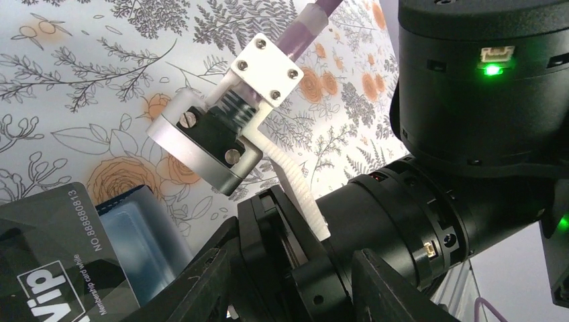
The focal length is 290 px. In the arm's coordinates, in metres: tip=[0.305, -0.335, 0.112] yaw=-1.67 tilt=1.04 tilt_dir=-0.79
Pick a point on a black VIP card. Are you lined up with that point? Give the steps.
Black VIP card: pixel (64, 283)
Going straight down, the gripper lands at: (291, 265)
Gap right in the image ~ -0.046 m
Gap up in the image ~ -0.008 m
Image right, in the arm's axes = (cos(yaw), sin(yaw)) = (cos(-1.67), sin(-1.67)) = (-0.099, -0.995)
Image up, in the arm's axes = (-sin(yaw), cos(yaw)) = (0.995, -0.099)
Move = gap right * image right + gap up * image up = -0.046 * (-0.099, -0.995) + (-0.008) * (0.995, -0.099) = (-0.003, 0.047) m
New position = tip + move = (0.305, -0.335) + (-0.003, 0.047) = (0.302, -0.288) m
Length of the move = sqrt((-0.003)**2 + 0.047**2) = 0.047 m
Lined up (within 0.02 m)? 0.047 >= 0.02, so no
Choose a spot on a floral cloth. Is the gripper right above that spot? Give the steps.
Floral cloth: pixel (101, 58)
Going straight down, the gripper lands at: (291, 265)
Gap right in the image ~ -0.046 m
Gap up in the image ~ 0.110 m
Image right, in the arm's axes = (cos(yaw), sin(yaw)) = (cos(-1.67), sin(-1.67)) = (-0.099, -0.995)
Image up, in the arm's axes = (-sin(yaw), cos(yaw)) = (0.995, -0.099)
Move = gap right * image right + gap up * image up = -0.046 * (-0.099, -0.995) + 0.110 * (0.995, -0.099) = (0.114, 0.035) m
New position = tip + move = (0.305, -0.335) + (0.114, 0.035) = (0.419, -0.300) m
Length of the move = sqrt(0.114**2 + 0.035**2) = 0.119 m
Lined up (within 0.02 m)? 0.119 >= 0.02, so no
